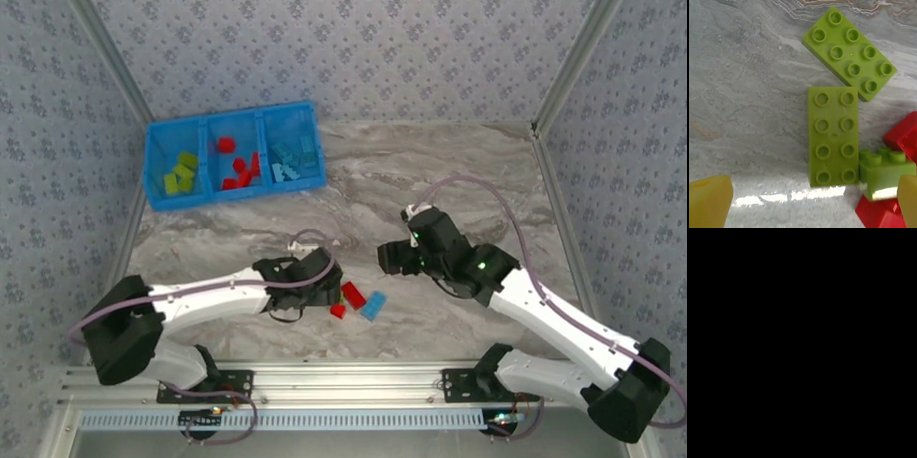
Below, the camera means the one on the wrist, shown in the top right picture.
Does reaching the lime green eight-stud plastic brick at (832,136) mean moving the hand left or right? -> Right
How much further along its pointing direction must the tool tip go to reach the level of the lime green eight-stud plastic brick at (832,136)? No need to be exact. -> 0.03 m
